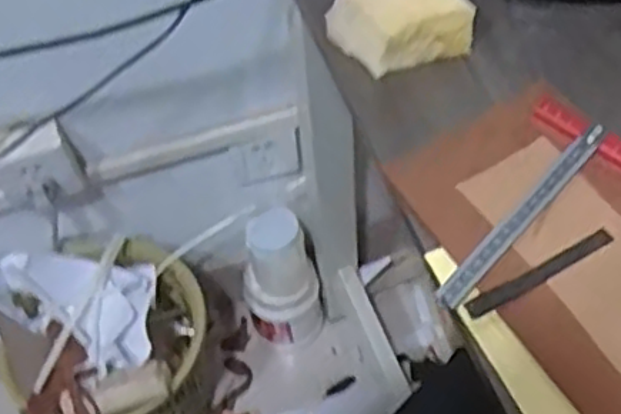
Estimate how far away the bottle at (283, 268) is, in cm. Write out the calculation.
Endpoints: (260, 213), (298, 343)
Actual size ≈ 19.7 cm
Size in pixels = √((298 − 260)² + (343 − 213)²) = 135 px
Focal length ≈ 820 px
Distance from the camera = focal length × actual size / size in pixels = 820 × 19.7 / 135 = 119.7 cm
